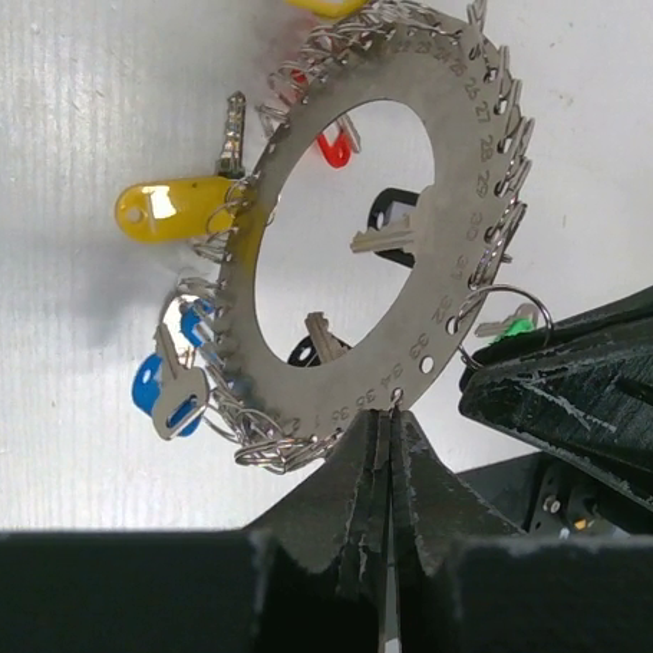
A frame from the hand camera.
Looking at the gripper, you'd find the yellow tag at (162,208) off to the left in this shot.
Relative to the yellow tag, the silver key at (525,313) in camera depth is farther.
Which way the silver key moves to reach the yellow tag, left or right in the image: left.
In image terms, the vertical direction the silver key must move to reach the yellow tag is up.
